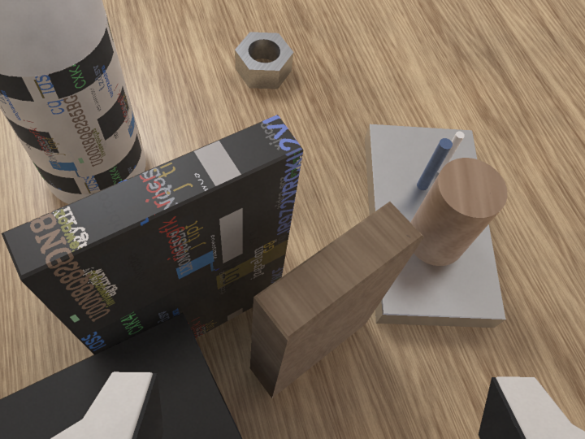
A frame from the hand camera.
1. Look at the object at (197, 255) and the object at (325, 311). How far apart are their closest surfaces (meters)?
0.022
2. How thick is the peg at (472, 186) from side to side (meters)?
0.032
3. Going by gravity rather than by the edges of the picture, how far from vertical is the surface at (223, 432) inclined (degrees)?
90
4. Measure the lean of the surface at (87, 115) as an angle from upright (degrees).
0
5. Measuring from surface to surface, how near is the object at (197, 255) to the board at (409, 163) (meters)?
0.051
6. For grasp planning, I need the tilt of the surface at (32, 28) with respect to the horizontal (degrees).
66
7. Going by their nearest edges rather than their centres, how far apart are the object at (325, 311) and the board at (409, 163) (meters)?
0.006
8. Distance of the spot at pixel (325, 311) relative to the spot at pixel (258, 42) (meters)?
0.227
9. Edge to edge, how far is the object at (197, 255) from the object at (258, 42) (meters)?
0.125
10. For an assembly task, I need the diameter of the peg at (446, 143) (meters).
0.007
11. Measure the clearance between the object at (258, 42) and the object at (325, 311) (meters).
0.145
